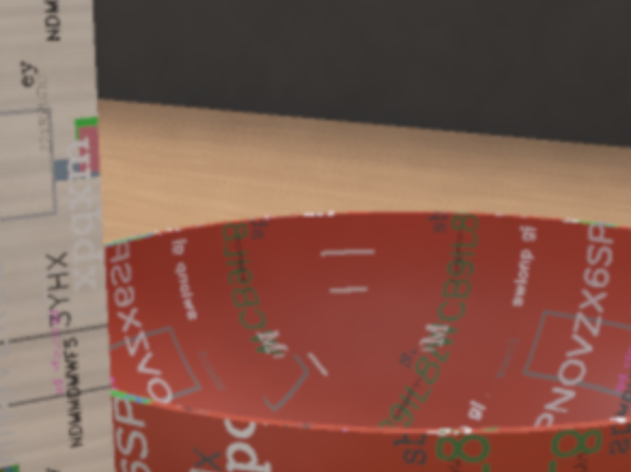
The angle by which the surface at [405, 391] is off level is 42 degrees.
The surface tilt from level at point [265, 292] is 70 degrees.
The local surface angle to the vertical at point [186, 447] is 3 degrees.
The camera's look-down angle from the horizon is 12 degrees.
